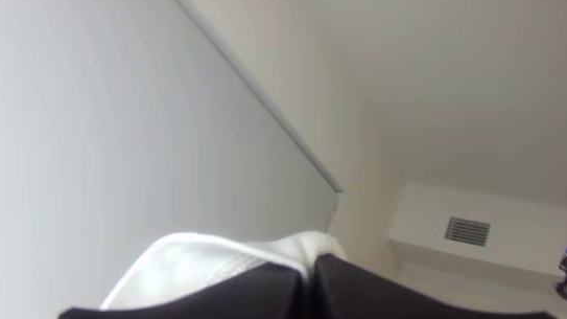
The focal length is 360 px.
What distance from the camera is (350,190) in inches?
57.59

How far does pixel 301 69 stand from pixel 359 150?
49.2 centimetres

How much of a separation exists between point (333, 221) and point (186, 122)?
764mm

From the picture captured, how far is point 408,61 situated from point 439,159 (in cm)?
66.0

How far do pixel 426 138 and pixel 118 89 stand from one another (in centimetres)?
126.1

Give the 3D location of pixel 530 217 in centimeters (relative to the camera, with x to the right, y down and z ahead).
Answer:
(128.5, 29.7, 154.3)

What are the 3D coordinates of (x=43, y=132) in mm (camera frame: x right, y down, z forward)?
(-482, -56, 605)

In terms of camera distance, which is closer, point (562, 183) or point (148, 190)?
point (148, 190)

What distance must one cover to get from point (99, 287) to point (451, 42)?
120.9 centimetres

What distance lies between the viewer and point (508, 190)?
1582 millimetres

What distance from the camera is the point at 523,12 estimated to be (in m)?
0.79

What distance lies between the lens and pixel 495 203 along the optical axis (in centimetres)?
168.6

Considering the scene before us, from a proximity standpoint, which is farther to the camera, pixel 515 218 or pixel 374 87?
pixel 515 218

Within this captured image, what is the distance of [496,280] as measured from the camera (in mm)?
1764

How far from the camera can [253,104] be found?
1.03 meters

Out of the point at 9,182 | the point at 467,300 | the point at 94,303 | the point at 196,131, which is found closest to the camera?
the point at 9,182

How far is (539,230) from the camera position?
4.880 feet

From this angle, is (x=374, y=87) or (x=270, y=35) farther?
(x=374, y=87)

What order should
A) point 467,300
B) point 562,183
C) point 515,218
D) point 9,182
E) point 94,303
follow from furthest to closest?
point 467,300 > point 515,218 > point 562,183 > point 94,303 > point 9,182

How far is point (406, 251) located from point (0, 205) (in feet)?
6.42

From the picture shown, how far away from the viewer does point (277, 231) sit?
116.4 centimetres

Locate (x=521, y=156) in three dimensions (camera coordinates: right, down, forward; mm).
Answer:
(1012, -18, 1298)

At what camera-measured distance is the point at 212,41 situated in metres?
0.90
